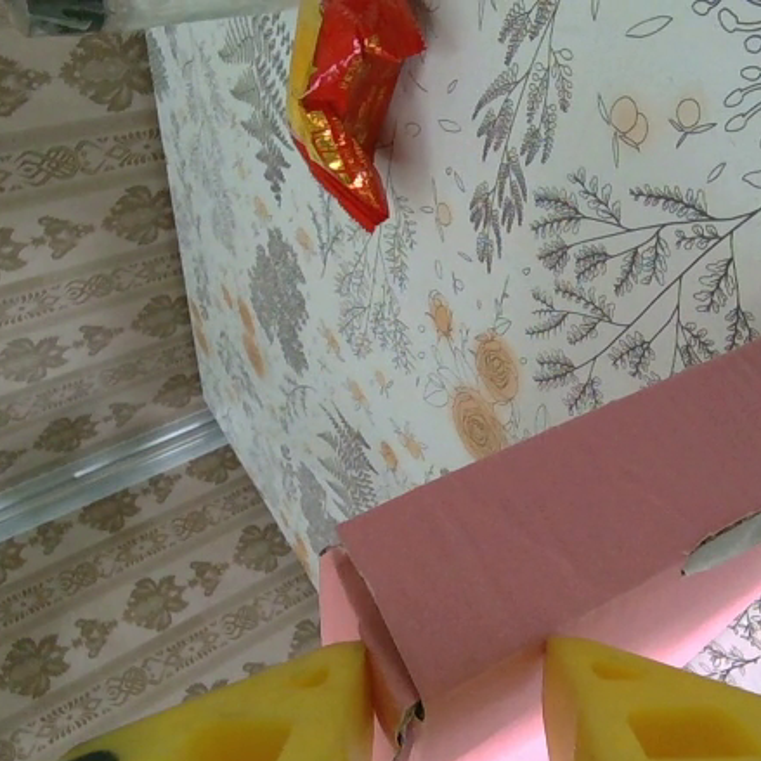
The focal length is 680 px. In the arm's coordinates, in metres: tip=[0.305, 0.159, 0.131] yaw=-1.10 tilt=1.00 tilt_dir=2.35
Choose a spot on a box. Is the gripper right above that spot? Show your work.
Box: at (623, 503)
Going straight down, the gripper lands at: (462, 673)
Error right in the image ~ -0.004 m
Error up in the image ~ 0.011 m
Image right, in the arm's axes = (cos(yaw), sin(yaw)) = (cos(-1.10), sin(-1.10)) = (0.454, -0.891)
Image up, in the arm's axes = (-sin(yaw), cos(yaw)) = (0.891, 0.454)
Move = error right * image right + error up * image up = -0.004 * (0.454, -0.891) + 0.011 * (0.891, 0.454) = (0.008, 0.009) m
Goal = tip + move = (0.305, 0.159) + (0.008, 0.009) = (0.313, 0.168) m
Distance to move = sqrt(0.008**2 + 0.009**2) = 0.012 m
Lined up (within 0.02 m)? 0.012 < 0.02, so yes
